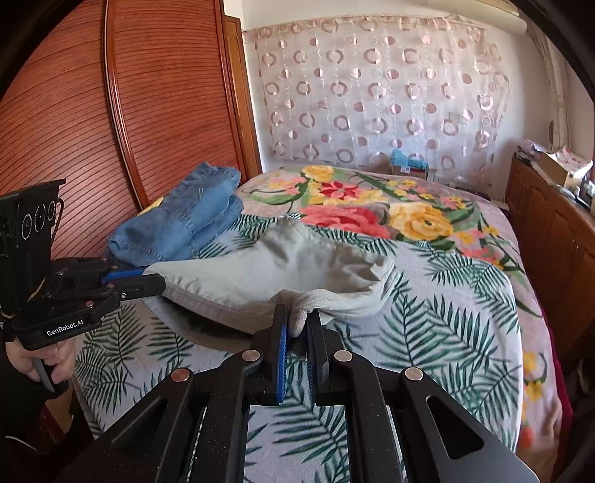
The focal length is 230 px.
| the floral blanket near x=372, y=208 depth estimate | 100.6 cm |
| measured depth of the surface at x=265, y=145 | 221.9 cm |
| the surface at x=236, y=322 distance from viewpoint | 14.0 cm |
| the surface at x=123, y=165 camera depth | 66.1 cm |
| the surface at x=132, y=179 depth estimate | 69.7 cm |
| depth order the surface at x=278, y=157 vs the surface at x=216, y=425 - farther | the surface at x=278, y=157 |
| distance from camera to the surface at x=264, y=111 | 197.1 cm |
